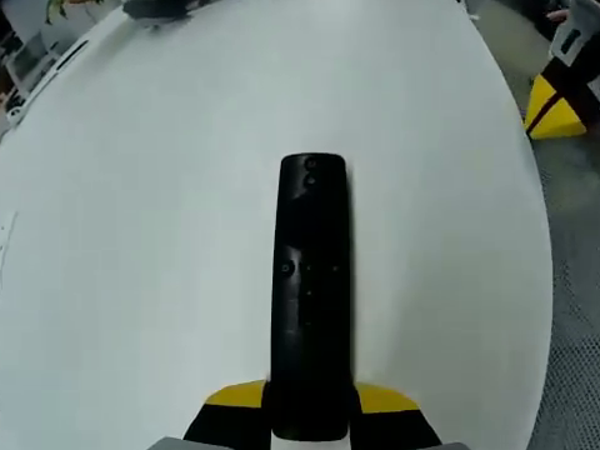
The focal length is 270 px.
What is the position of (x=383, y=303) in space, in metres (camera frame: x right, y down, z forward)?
(0.044, 0.041, 0.131)

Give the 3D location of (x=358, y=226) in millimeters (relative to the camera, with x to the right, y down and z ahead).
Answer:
(33, 1, 147)

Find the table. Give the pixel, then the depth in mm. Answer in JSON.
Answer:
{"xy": [151, 243], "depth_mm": 157}

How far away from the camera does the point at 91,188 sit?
0.607ft

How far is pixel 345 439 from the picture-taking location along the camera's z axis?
0.342 ft

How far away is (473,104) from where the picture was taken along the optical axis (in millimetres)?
180

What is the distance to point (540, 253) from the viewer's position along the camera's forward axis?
12.7cm

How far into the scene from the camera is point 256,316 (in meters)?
0.134

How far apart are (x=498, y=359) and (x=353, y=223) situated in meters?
0.124

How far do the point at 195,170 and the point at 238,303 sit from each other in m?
0.097

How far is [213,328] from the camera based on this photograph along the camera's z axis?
0.439ft

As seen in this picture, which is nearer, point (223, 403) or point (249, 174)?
point (223, 403)

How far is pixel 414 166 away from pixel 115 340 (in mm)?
232

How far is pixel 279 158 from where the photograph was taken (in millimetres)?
170

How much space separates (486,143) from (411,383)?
0.595 feet

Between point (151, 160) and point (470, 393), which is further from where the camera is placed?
point (151, 160)

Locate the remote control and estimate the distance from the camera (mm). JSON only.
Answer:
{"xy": [311, 293], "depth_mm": 115}

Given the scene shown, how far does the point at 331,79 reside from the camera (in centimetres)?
19.6

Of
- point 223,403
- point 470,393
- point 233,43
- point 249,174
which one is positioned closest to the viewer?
point 223,403
